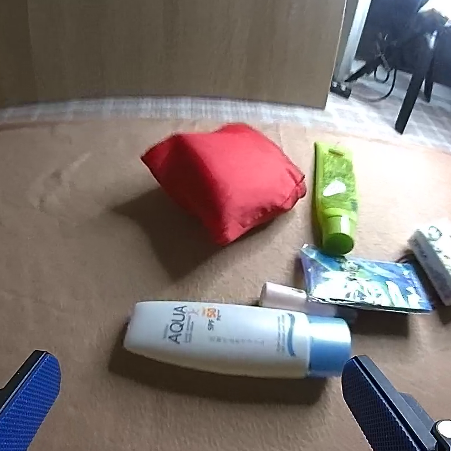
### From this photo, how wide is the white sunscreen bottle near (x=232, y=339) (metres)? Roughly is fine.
0.04 m

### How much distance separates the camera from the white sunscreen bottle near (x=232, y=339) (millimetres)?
204 mm

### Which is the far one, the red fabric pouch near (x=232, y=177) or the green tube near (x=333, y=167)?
The green tube

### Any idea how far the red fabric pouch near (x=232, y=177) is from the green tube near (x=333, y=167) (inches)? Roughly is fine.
5 in

